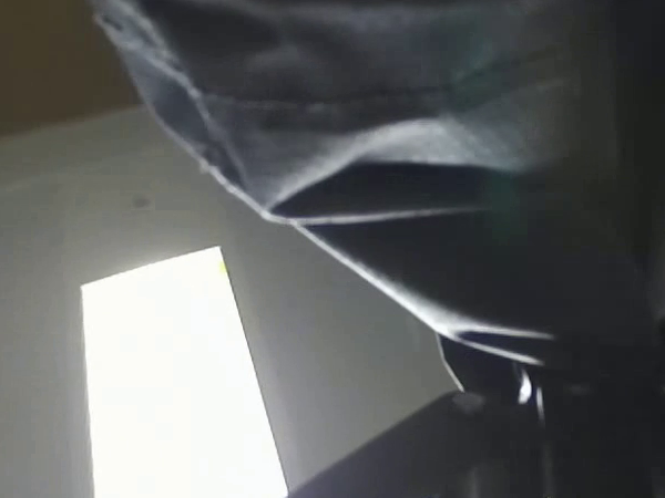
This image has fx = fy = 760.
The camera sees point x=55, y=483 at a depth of 95.7 cm.
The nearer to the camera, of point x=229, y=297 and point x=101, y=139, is point x=229, y=297.
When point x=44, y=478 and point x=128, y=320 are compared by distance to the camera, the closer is point x=44, y=478.
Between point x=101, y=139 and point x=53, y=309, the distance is 132.5 cm.
